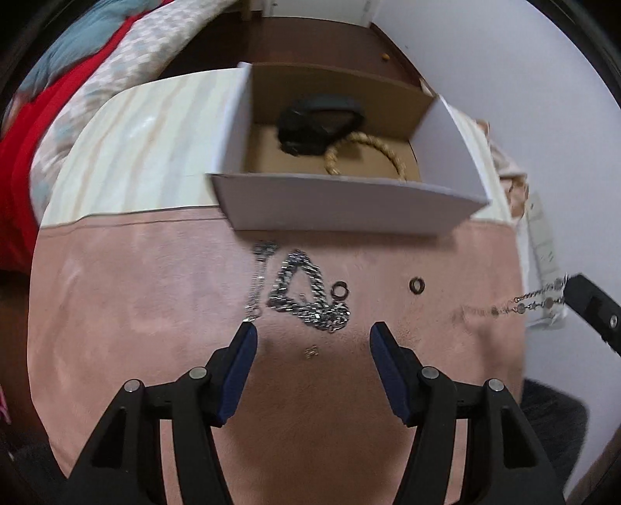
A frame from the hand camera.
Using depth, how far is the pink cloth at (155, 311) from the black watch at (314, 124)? 18.2 cm.
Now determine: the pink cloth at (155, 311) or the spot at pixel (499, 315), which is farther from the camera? The spot at pixel (499, 315).
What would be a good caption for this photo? A gripper reaches toward jewelry laid out in front of an open box on a covered table.
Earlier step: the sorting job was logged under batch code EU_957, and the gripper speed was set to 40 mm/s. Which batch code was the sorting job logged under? EU_957
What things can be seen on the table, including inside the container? An open box, a black band, a beaded bracelet, silver chains, small rings and a tiny metallic piece
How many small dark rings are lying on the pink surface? Two
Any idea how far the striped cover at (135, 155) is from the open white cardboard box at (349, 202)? 20.9 cm.
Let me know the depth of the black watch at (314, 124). 16.2 cm.
